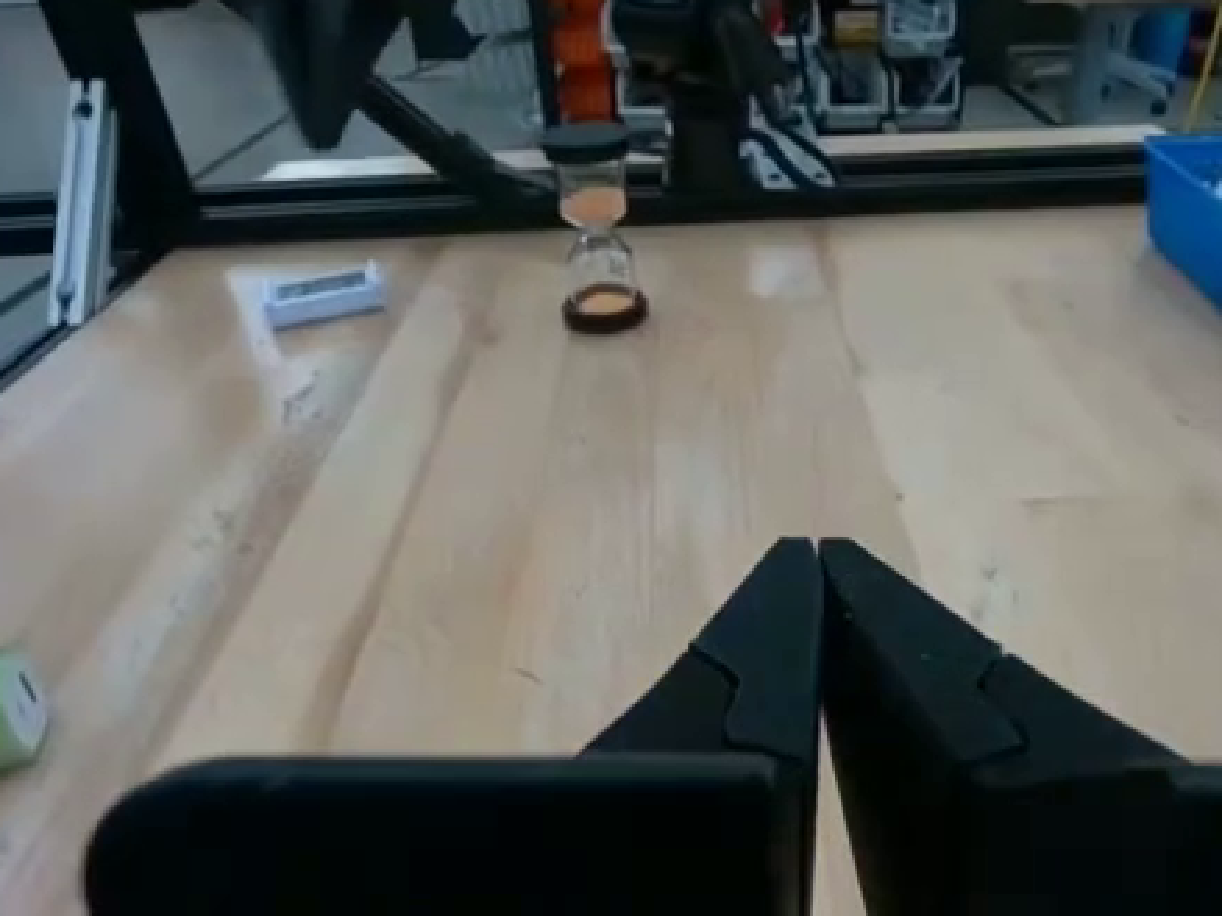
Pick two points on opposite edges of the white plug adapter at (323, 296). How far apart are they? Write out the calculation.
True span: about 6.5 cm
Endpoints: (262, 308), (382, 286)
Apparent span = sqrt((382 - 262)^2 + (308 - 286)^2) = 122 px
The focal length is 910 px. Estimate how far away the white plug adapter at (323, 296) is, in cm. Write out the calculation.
Depth = focal length * true span / apparent span = 910 * 6.5 / 122 = 48.5 cm
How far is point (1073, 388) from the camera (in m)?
0.417
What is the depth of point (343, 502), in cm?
36.2
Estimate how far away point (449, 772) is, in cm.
3.5
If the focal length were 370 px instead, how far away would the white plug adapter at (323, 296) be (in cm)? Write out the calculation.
Depth = focal length * true span / apparent span = 370 * 6.5 / 122 = 19.7 cm
